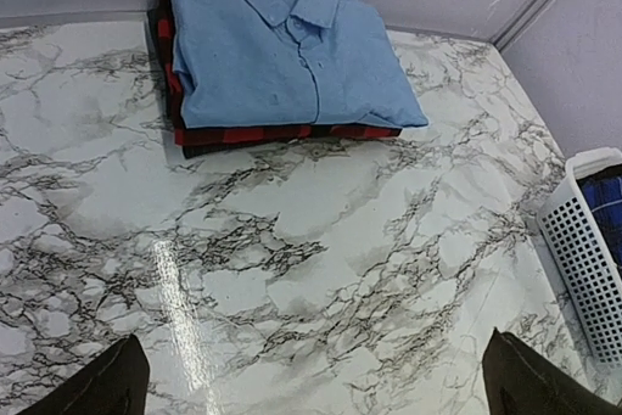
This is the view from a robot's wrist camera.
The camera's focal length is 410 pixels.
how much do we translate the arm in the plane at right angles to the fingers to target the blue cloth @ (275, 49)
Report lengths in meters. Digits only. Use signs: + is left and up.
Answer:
[0.038, 0.014]
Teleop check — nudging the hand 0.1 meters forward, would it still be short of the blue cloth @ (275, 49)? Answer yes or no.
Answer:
Yes
